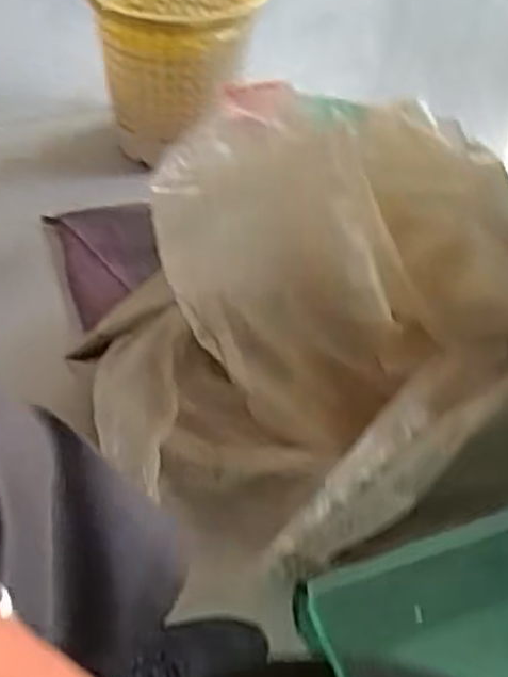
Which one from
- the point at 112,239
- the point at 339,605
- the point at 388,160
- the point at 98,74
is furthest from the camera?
the point at 98,74

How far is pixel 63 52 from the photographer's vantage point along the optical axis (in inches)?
56.18

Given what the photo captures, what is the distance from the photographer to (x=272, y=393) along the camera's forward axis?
900 millimetres

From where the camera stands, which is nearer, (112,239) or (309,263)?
(309,263)

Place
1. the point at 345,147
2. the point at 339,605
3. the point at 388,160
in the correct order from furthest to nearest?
the point at 388,160, the point at 345,147, the point at 339,605

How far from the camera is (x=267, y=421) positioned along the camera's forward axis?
2.997 feet

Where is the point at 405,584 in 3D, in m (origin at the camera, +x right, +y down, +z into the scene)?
(0.076, 0.124, 0.446)

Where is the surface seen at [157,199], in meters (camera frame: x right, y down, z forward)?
(-0.102, -0.146, 0.893)

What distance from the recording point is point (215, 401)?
921 millimetres

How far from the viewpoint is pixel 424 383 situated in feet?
2.660

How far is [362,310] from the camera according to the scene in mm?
847

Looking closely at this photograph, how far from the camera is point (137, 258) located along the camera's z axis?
1.140 m

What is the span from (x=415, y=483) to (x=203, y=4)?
0.822 meters

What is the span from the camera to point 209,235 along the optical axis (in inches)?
34.41

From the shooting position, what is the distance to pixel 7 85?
5.063 ft

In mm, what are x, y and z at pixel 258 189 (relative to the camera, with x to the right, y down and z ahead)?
(4, -148, 842)

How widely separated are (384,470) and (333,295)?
191 millimetres

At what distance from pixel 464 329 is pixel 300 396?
0.583 feet

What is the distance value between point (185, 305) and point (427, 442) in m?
0.290

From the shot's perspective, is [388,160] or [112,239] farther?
[112,239]

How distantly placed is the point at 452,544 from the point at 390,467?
28.5cm

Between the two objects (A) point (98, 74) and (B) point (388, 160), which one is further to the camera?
(A) point (98, 74)

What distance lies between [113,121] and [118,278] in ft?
1.023
